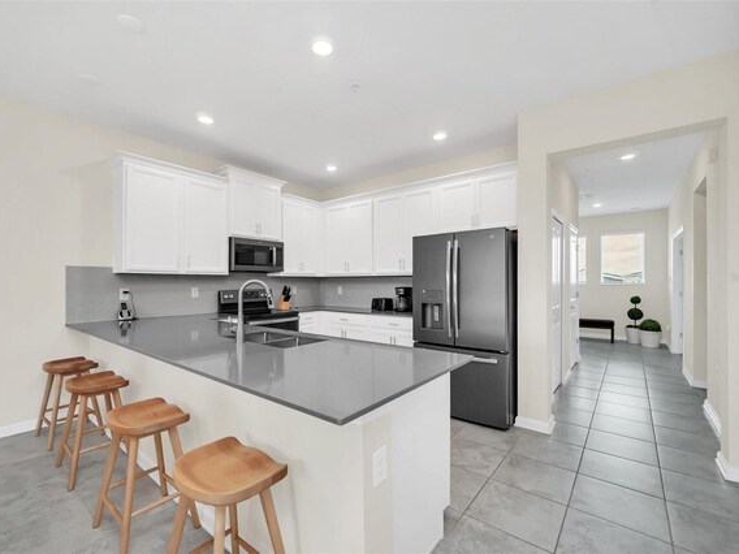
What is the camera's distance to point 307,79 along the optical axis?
259 centimetres

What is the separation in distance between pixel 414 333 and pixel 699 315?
11.8 ft

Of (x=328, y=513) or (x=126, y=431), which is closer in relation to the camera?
(x=328, y=513)

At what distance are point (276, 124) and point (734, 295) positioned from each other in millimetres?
3774

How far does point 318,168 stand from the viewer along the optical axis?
15.1 feet

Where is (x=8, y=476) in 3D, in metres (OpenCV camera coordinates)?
(-2.46, 1.36, 2.29)

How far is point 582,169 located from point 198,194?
4776mm

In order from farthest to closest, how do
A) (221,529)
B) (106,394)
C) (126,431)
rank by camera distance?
1. (106,394)
2. (126,431)
3. (221,529)

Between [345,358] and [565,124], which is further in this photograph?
[565,124]

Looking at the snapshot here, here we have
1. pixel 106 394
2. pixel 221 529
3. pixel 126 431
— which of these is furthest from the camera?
pixel 106 394

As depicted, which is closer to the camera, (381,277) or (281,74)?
(281,74)

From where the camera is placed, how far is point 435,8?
6.42 ft

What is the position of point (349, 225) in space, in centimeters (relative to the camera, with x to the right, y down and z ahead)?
(-30, -73, 493)

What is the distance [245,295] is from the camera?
4.46 meters

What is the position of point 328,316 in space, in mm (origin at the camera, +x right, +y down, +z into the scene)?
(-574, 543, 4748)

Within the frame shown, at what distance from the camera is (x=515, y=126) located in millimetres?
3416

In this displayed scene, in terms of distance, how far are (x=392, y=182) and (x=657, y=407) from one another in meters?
4.00

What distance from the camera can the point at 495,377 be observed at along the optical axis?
3.13 meters

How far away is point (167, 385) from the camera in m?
2.14

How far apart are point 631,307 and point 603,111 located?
6337mm

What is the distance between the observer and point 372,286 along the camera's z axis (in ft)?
16.6

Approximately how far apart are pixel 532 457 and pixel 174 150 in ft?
15.0

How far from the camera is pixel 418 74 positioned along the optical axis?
2567mm
